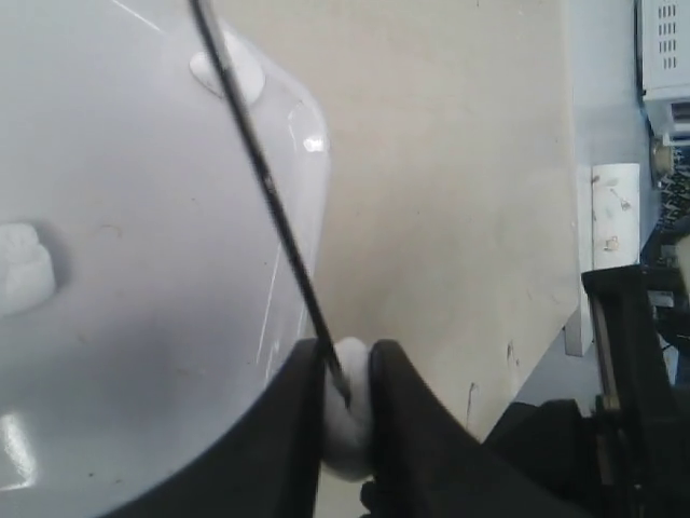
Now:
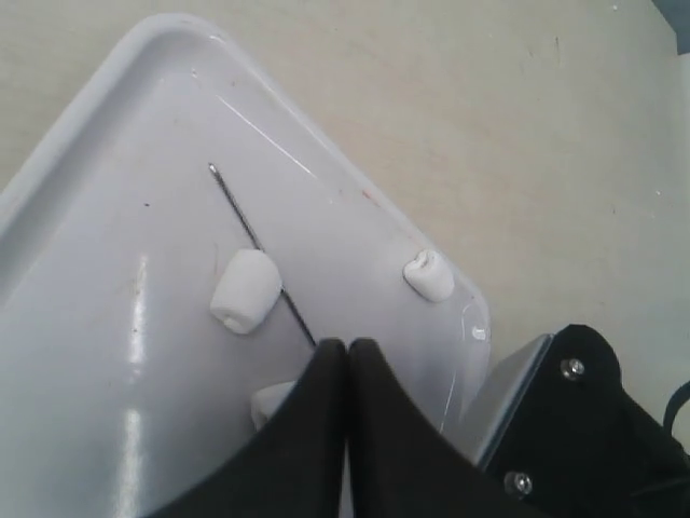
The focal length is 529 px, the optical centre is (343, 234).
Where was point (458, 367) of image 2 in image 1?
[290, 186]
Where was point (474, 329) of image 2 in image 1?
[308, 140]
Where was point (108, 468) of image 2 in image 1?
out of view
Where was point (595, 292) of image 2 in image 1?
[457, 96]
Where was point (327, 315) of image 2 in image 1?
[60, 127]
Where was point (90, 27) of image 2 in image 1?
out of view
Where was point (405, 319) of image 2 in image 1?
[203, 131]
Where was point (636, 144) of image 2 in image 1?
out of view
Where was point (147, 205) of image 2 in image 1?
out of view
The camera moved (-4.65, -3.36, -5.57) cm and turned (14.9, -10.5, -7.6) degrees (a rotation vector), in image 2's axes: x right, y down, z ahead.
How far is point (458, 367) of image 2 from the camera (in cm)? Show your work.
Same point in image 1: (290, 186)
Lens distortion: small
Without the rotation = (290, 186) rotated by (-14.9, 10.5, 7.6) degrees = (385, 324)
Parallax in x = 385 - 458 = -73 px
Pixels from centre = 385 - 343 = 42 px
Depth = (focal length * move right - pixels from centre * move ahead) / parallax = (529 * (-4.65) - 42 * (-5.57)) / (-73) = (-2459.85 - (-233.94)) / (-73) = -2225.91 / (-73) = 30.5 cm
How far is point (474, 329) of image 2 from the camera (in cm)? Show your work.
Same point in image 1: (308, 140)
Lens distortion: small
Without the rotation = (308, 140) rotated by (-14.9, 10.5, 7.6) degrees = (409, 281)
Parallax in x = 409 - 474 = -65 px
Pixels from centre = 409 - 343 = 66 px
Depth = (focal length * move right - pixels from centre * move ahead) / parallax = (529 * (-4.65) - 66 * (-5.57)) / (-65) = (-2459.85 - (-367.62)) / (-65) = -2092.23 / (-65) = 32.2 cm
